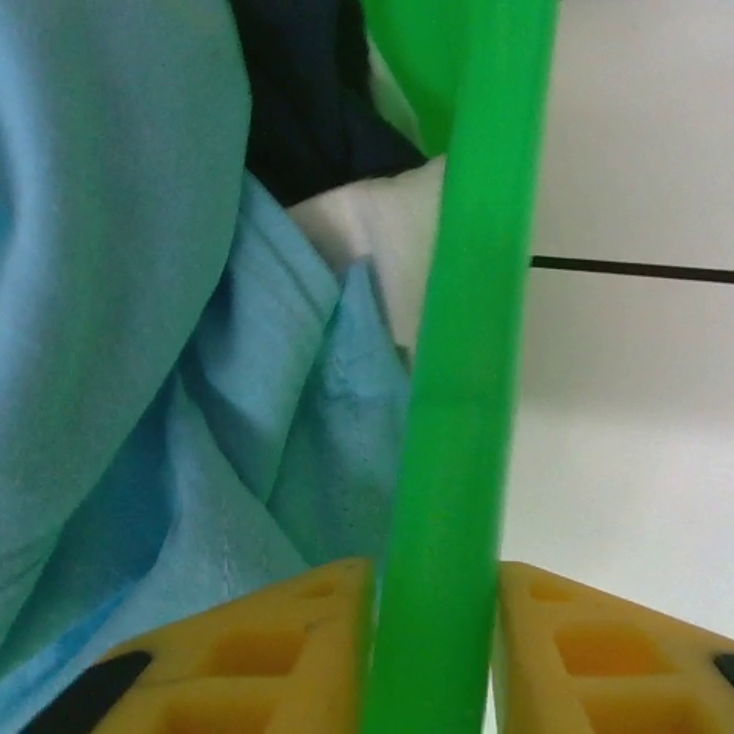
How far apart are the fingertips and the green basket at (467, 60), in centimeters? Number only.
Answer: 8.6
